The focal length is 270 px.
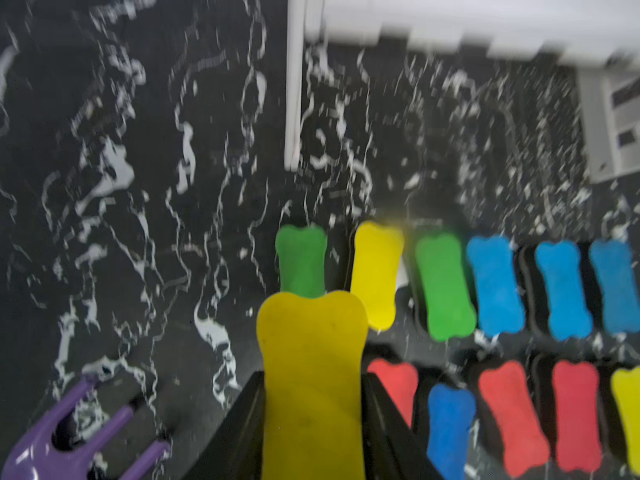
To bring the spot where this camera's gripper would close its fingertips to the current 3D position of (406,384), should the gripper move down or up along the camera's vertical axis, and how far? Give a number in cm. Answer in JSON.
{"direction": "down", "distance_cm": 4.7}

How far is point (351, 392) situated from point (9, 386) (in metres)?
0.245

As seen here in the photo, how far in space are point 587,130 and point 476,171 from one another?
0.402 feet

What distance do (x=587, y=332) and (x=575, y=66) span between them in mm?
238

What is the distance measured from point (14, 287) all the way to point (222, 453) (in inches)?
9.15

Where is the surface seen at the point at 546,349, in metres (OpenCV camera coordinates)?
(0.190, 0.086, 0.229)

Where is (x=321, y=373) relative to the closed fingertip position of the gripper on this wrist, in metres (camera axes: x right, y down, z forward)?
(0.001, -0.008, -0.009)

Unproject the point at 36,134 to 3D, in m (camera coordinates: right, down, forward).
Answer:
(-0.217, -0.076, 0.201)

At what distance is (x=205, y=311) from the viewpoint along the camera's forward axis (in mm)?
201

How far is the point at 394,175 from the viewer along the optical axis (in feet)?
0.756

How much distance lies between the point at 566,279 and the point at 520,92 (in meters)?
0.165

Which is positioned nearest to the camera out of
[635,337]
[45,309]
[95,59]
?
[45,309]

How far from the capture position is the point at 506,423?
197 millimetres

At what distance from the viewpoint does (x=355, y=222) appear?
0.222 metres

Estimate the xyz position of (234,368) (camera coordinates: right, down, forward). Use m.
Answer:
(-0.063, 0.088, 0.199)

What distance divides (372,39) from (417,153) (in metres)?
0.108

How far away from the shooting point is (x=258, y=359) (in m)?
0.202

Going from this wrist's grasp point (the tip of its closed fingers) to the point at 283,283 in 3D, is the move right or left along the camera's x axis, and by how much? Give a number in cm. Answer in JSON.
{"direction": "left", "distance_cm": 2.5}

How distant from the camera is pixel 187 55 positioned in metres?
0.222

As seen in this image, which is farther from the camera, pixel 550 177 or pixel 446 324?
pixel 550 177

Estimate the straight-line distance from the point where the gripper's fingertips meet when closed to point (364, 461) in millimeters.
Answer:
24

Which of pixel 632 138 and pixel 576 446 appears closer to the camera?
pixel 576 446

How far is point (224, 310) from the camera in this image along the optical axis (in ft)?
0.665

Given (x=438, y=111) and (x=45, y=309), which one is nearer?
(x=45, y=309)

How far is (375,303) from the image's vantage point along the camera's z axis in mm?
198

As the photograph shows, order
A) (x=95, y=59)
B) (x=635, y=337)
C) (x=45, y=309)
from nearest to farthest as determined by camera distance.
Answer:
(x=45, y=309), (x=95, y=59), (x=635, y=337)

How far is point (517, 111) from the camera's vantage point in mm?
251
